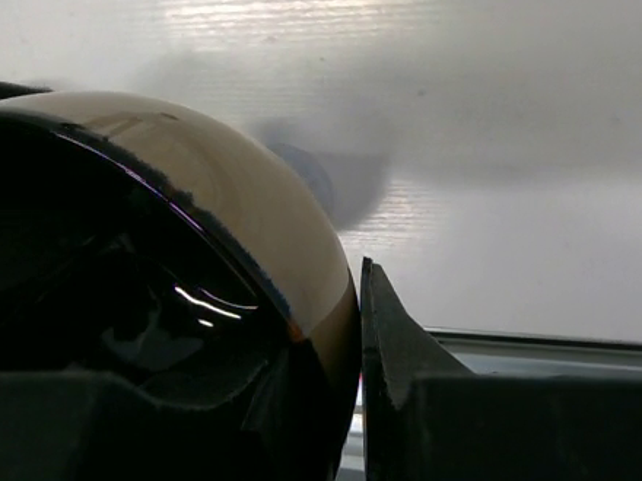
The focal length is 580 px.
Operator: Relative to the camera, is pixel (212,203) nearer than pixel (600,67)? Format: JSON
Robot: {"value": true}
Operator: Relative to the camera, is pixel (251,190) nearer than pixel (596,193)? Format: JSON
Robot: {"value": true}
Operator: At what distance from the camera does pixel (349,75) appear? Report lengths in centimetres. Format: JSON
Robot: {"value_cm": 31.8}
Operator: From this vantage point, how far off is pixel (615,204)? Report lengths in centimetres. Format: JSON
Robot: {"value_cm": 28.7}
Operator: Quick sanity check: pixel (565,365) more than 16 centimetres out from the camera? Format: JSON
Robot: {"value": true}
